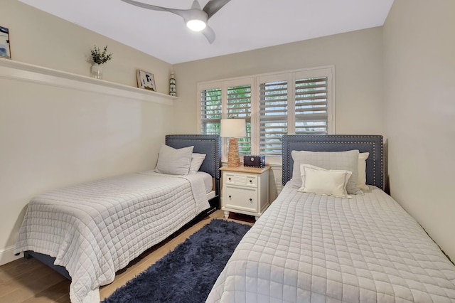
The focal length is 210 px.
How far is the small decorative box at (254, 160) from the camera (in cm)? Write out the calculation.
Endpoints: (243, 161), (265, 161)
Physical size ≈ 31.2 cm
Size in the image = 265 - 243 = 22 px
Distance from the camera = focal length × physical size / size in the image = 210 × 31.2 / 22 = 297.8 cm
